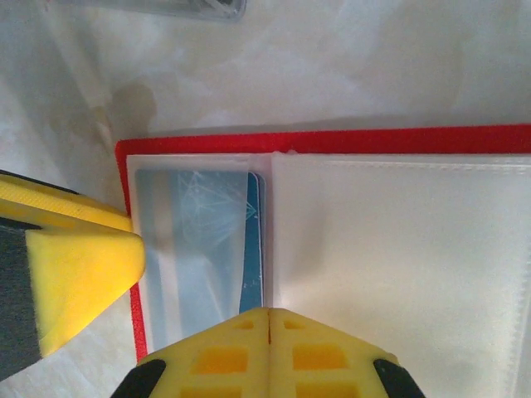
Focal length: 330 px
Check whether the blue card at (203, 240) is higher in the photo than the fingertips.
Yes.
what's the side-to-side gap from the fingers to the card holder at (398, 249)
Close to 3.3 cm to the right.
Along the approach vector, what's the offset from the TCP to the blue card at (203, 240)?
I'd say 2.9 cm.
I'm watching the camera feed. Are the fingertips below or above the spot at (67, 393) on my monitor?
In the photo, the fingertips are above the spot at (67, 393).
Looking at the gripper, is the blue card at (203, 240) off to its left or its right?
It's left for the blue card at (203, 240).
